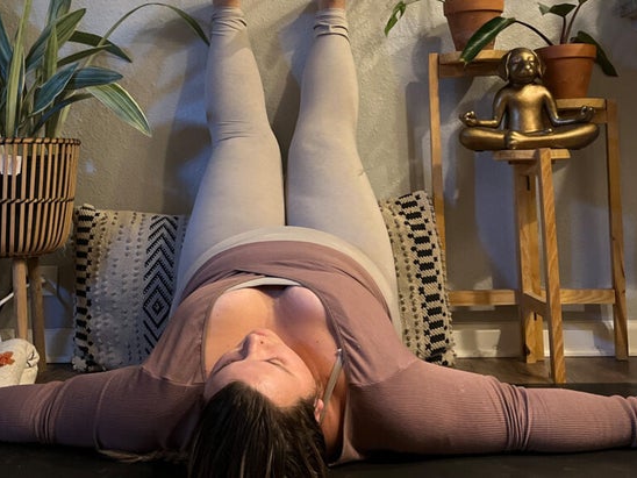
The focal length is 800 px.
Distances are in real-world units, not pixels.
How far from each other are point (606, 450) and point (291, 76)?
1417 millimetres

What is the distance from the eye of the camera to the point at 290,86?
90.6 inches

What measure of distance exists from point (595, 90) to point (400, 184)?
609 millimetres

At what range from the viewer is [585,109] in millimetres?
2029

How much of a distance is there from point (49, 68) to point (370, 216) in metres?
0.86

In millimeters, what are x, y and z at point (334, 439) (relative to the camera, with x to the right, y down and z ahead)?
(25, 314, 1257)

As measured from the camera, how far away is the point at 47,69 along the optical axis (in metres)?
1.94

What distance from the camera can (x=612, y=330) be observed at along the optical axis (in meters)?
2.27

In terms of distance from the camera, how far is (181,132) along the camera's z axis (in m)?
2.31

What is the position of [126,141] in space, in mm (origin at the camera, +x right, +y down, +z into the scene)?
(-559, -284, 2319)

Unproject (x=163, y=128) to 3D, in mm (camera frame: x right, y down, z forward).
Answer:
(-451, -321, 2320)

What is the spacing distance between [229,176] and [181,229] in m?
0.32

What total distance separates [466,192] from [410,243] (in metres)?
0.29

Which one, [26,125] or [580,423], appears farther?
[26,125]

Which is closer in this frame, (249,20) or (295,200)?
(295,200)

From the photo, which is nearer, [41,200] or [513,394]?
[513,394]

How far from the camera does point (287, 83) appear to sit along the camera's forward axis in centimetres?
230

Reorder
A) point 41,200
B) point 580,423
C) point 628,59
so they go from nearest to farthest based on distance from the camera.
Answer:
point 580,423 → point 41,200 → point 628,59

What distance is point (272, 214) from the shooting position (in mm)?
1867

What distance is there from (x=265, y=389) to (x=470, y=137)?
1200 millimetres

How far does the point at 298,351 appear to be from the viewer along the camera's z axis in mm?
1313

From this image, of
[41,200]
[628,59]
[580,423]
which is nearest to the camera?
[580,423]

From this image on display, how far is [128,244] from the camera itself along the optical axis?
2134 millimetres
